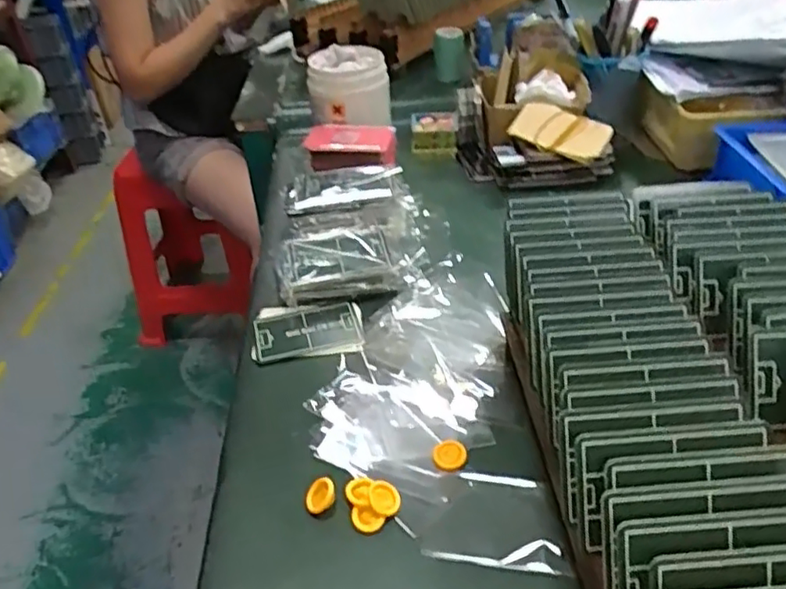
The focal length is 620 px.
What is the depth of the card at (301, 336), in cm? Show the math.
Edge pixels: (254, 337), (362, 323)
True size: about 8.7 cm
Size in pixels = sqrt((362 - 254)^2 + (337 - 323)^2) = 109 px
Distance = focal length * true size / size in pixels = 620 * 8.7 / 109 = 49.5 cm
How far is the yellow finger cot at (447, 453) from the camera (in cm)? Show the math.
Edge pixels: (431, 455), (468, 455)
True size: about 2.3 cm
Size in pixels = 468 - 431 = 37 px
Distance = focal length * true size / size in pixels = 620 * 2.3 / 37 = 38.5 cm
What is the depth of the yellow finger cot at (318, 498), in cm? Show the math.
Edge pixels: (320, 477), (320, 515)
True size: about 2.2 cm
Size in pixels = 515 - 477 = 38 px
Distance = focal length * true size / size in pixels = 620 * 2.2 / 38 = 35.9 cm
